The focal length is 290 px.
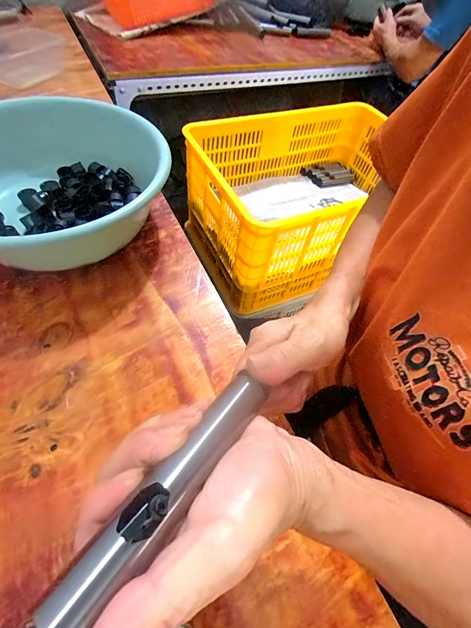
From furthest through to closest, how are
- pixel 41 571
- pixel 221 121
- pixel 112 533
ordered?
1. pixel 221 121
2. pixel 41 571
3. pixel 112 533

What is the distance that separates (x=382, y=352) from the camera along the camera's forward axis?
232 mm

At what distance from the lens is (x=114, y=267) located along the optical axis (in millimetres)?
379

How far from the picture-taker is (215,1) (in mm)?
847

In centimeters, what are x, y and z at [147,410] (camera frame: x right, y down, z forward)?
(-8.8, 9.6, 29.0)

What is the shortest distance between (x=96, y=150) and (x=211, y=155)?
16.18 inches

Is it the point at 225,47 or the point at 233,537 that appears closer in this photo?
the point at 233,537

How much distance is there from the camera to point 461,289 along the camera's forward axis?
7.73 inches

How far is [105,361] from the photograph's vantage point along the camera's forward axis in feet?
1.027

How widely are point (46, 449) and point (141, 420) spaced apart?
8.5cm

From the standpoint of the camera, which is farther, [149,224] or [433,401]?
[149,224]

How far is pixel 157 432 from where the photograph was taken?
0.151 m

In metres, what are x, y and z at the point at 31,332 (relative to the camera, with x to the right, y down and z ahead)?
(-0.229, 0.021, 0.319)

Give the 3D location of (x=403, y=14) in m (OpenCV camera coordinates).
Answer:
(0.551, -0.988, 0.975)

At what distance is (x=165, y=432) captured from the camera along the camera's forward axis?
151 millimetres

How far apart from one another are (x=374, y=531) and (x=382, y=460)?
0.164 metres

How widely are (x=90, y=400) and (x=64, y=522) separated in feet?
0.323

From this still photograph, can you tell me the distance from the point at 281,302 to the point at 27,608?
0.728 m

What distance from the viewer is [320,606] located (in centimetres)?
23.2

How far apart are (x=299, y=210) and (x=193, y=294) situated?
2.116ft

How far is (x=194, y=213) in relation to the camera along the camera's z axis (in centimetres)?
90.0

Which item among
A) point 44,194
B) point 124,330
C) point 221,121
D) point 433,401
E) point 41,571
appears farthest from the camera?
point 221,121
